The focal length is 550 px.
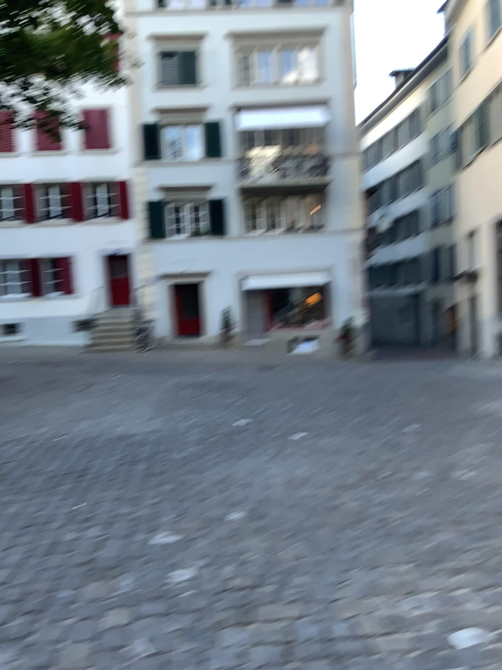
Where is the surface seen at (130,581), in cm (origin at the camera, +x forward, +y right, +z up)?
(265, -57, -121)

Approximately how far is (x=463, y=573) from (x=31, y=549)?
7.35 ft

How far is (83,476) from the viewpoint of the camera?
13.8 ft

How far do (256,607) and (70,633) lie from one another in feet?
2.54

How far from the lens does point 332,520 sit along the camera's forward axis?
3340 mm

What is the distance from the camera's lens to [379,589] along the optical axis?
2.53 meters

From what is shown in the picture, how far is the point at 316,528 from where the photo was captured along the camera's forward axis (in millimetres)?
3229

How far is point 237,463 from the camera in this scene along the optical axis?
4.52 metres

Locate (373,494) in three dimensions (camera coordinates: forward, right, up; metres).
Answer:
(3.80, 0.85, -1.14)

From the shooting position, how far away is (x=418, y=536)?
10.1 feet

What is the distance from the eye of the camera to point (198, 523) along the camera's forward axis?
10.9ft

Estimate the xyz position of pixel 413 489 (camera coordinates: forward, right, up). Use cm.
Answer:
(386, 114, -113)

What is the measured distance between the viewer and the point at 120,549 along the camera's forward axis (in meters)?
2.98

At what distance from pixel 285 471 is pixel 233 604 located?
196 cm

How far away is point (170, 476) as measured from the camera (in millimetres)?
4191
